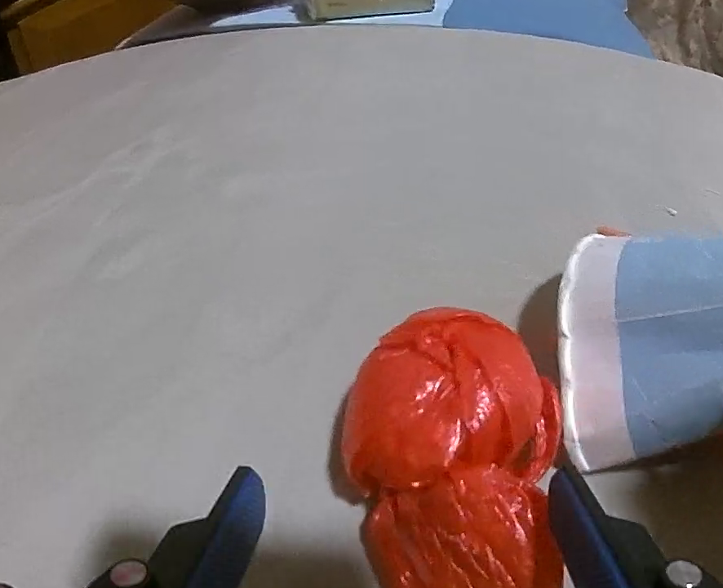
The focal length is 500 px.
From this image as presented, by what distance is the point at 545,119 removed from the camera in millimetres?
277

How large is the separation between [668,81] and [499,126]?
198 mm

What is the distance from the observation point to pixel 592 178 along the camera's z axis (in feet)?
0.773

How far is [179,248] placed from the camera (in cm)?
21.8

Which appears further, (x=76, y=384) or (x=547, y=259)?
(x=547, y=259)

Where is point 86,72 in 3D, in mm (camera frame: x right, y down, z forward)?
(-287, -236, 429)

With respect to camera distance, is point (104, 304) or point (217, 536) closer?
point (217, 536)

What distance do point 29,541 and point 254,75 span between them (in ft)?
1.074

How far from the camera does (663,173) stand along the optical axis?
0.241m

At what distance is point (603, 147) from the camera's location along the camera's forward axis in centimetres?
25.7

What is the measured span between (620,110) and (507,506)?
0.289 m

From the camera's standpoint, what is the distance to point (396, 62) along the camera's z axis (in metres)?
0.342

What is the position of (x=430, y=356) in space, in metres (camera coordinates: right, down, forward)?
(0.018, 0.016, 0.127)

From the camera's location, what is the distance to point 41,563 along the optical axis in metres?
0.125

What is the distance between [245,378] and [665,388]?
0.439 ft

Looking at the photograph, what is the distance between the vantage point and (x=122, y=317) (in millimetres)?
194

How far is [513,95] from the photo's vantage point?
299 millimetres

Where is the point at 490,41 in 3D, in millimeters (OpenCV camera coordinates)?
(101, -212, 370)

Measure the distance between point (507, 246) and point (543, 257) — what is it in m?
0.016

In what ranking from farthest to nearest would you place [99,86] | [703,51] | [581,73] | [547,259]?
[703,51] → [99,86] → [581,73] → [547,259]

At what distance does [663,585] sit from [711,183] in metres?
0.259

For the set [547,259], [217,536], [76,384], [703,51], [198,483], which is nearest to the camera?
[217,536]
